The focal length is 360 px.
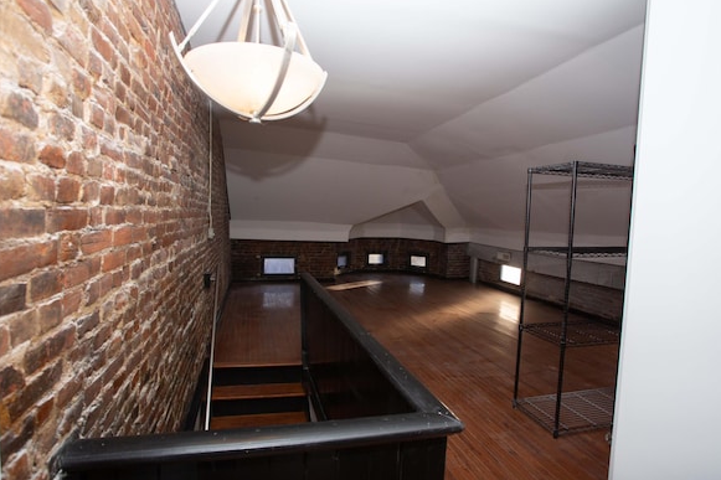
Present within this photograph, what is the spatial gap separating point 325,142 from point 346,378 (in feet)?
12.3

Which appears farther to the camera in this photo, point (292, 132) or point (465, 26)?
point (292, 132)

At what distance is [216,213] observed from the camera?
15.0 ft

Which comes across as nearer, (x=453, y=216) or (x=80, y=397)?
(x=80, y=397)

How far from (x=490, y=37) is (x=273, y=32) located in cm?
141

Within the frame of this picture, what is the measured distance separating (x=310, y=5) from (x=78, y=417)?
7.10ft

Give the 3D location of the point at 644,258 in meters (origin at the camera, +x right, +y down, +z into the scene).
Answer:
(1.10, 0.07, 1.45)

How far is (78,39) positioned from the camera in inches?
37.6

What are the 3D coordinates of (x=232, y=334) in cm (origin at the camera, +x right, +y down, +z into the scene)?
(-155, 114, 432)

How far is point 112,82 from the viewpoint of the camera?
3.87ft

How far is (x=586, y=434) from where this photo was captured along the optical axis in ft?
8.62

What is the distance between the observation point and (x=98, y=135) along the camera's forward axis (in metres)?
1.09

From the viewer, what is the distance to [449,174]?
6.00 meters

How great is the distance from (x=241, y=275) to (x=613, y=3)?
6.87m

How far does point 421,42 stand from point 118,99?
190 centimetres

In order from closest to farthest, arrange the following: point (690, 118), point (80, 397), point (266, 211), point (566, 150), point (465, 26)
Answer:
1. point (80, 397)
2. point (690, 118)
3. point (465, 26)
4. point (566, 150)
5. point (266, 211)

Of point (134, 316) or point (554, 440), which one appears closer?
point (134, 316)

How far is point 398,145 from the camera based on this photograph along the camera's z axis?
5.44 metres

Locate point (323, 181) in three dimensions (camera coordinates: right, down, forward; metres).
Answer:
(-0.63, -0.97, 6.09)

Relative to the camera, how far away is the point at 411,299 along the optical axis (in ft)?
21.9

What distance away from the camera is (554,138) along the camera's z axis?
3.74 m

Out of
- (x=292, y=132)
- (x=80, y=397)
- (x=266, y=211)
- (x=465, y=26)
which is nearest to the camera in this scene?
(x=80, y=397)

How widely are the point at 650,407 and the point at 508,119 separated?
9.74ft
